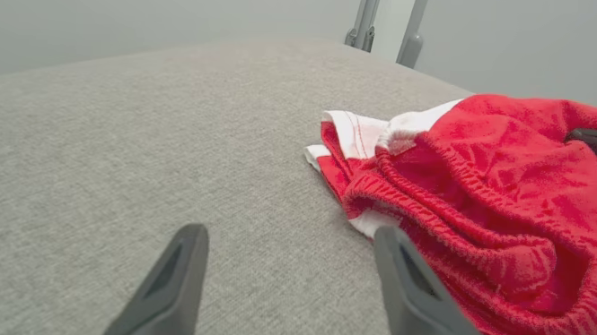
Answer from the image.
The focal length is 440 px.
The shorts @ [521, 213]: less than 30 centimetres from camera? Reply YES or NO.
YES
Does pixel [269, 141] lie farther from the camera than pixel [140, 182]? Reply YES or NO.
YES
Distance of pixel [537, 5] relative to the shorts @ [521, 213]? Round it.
~88 centimetres
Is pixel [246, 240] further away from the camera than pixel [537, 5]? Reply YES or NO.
NO
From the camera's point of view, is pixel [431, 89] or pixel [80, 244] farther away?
pixel [431, 89]
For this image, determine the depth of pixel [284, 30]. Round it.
~91 centimetres
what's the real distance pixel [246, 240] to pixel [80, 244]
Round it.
~6 centimetres
